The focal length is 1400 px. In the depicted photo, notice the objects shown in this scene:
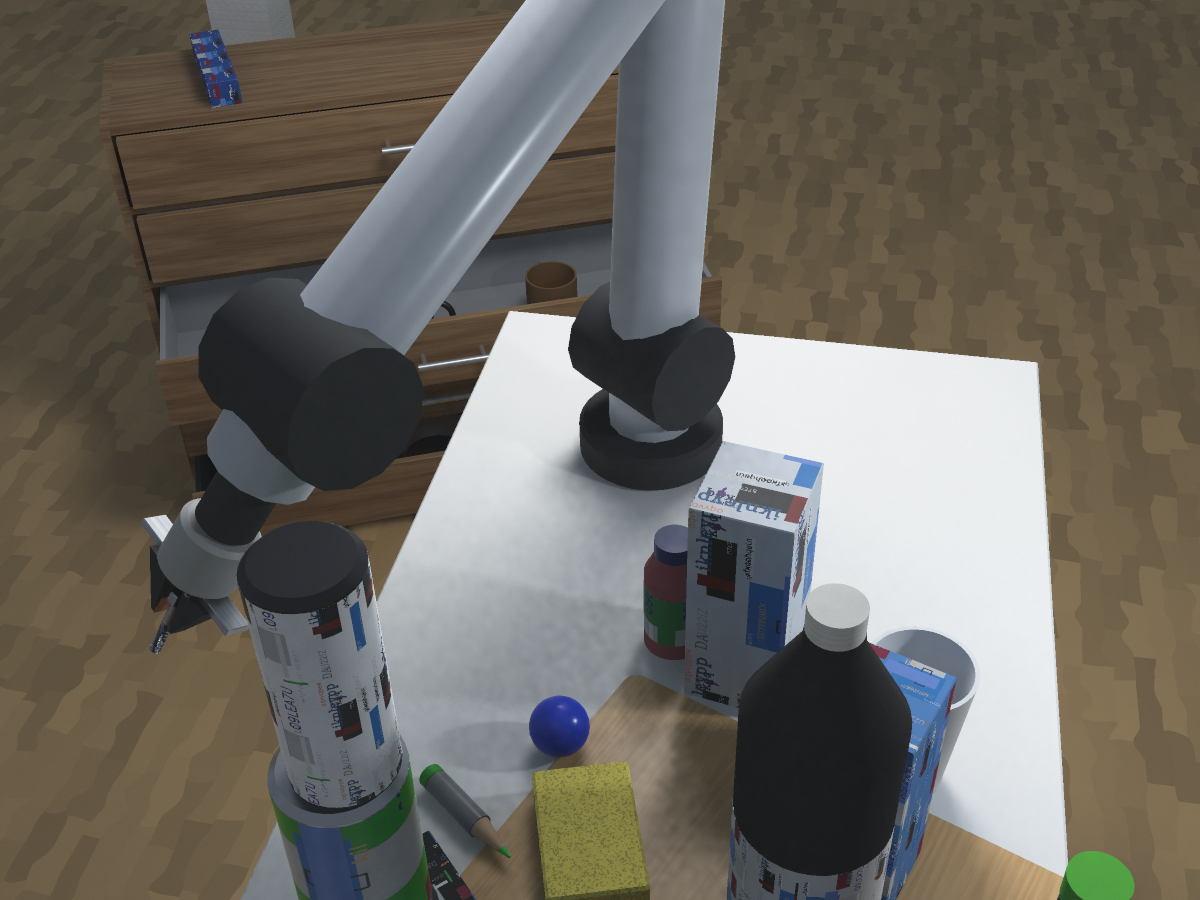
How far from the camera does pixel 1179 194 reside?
9.984ft

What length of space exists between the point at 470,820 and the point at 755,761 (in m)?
0.293

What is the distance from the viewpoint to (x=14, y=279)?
9.434 ft

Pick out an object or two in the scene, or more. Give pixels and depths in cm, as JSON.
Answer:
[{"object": "box", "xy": [747, 565], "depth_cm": 92.9}, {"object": "bottle", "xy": [666, 593], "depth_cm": 101.5}]

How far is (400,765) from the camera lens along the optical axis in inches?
25.40

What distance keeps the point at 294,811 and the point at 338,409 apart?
10.43 inches

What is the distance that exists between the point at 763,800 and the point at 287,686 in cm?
26.5

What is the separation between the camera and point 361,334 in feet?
2.730

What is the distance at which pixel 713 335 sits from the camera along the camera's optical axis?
114.8 cm

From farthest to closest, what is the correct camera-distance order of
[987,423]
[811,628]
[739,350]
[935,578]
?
[739,350] > [987,423] > [935,578] > [811,628]

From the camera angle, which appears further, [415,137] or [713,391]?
[415,137]

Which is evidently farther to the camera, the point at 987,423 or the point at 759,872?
the point at 987,423

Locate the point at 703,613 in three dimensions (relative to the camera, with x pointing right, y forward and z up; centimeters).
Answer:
(7.2, 97.3, -11.4)

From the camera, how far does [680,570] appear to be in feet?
3.309

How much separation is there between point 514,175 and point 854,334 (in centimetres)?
185.2

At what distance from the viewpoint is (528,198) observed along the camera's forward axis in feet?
7.143

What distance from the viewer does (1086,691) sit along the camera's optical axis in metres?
1.968

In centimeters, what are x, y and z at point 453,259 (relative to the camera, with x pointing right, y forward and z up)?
(-9.1, 87.1, 11.9)
